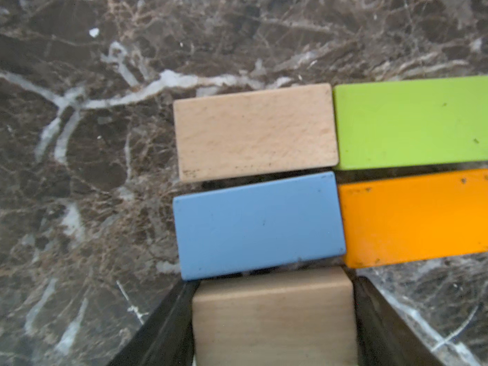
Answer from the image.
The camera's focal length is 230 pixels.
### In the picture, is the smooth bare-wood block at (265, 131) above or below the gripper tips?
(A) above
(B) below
A

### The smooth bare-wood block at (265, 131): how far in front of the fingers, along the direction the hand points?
19 millimeters

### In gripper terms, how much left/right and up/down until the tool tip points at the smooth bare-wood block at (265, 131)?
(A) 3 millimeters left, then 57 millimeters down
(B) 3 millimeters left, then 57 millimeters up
B

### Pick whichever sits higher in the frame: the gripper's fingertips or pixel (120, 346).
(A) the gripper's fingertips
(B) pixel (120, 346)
A

